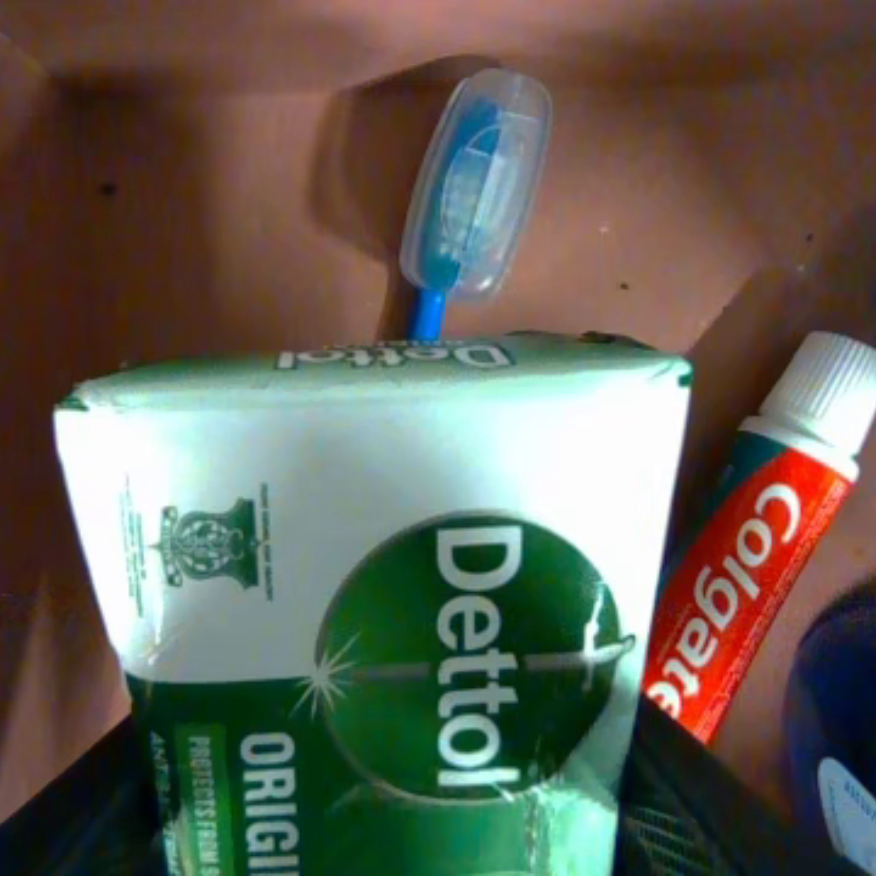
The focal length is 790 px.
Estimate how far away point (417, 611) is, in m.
0.066
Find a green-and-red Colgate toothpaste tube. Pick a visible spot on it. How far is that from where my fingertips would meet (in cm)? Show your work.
Where the fingertips would meet: at (395, 719), depth: about 9.5 cm
Green-and-red Colgate toothpaste tube: at (787, 478), depth: about 13.9 cm
Ahead = object depth - fingertip depth = 13.9 - 9.5 = 4.4 cm
Right of the fingertips: about 6.9 cm
Down from the fingertips: about -2.7 cm
Distance = sqrt(ahead^2 + right^2 + down^2) = sqrt(4.4^2 + 6.9^2 + (-2.7)^2) = 8.6 cm
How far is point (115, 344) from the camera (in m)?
0.146
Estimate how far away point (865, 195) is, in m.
0.151
